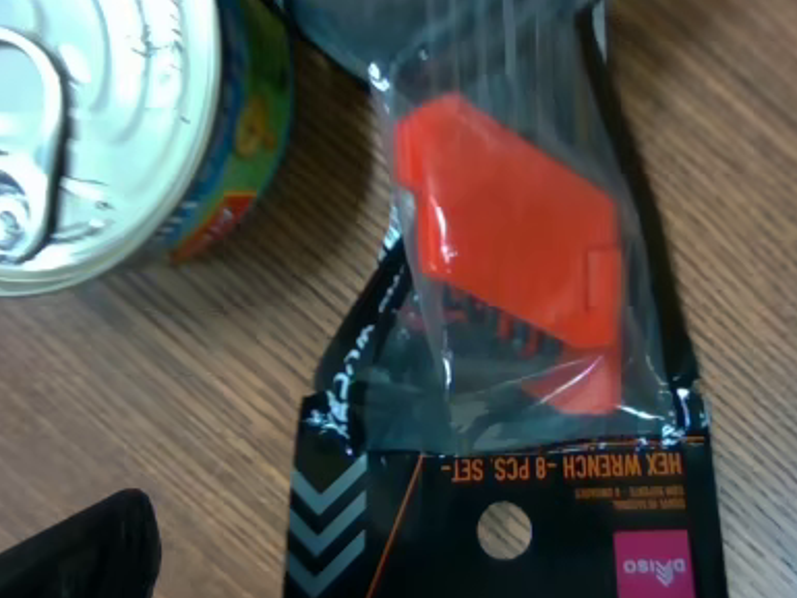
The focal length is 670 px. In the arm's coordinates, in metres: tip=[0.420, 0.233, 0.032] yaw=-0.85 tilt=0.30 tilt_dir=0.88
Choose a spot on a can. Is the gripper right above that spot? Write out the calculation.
Can: at (58, 63)
Where the gripper would land: (489, 456)
Offset right in the picture ~ -0.064 m
Offset up in the picture ~ 0.065 m
Picture right, in the arm's axes = (cos(yaw), sin(yaw)) = (cos(-0.85), sin(-0.85)) = (0.660, -0.751)
Picture up, in the arm's axes = (-sin(yaw), cos(yaw)) = (0.751, 0.660)
Move = offset right * picture right + offset up * picture up = -0.064 * (0.660, -0.751) + 0.065 * (0.751, 0.660) = (0.007, 0.091) m
Goal = tip + move = (0.420, 0.233) + (0.007, 0.091) = (0.427, 0.324) m
Length of the move = sqrt(0.007**2 + 0.091**2) = 0.091 m
Lined up (within 0.02 m)? 0.091 >= 0.02, so no
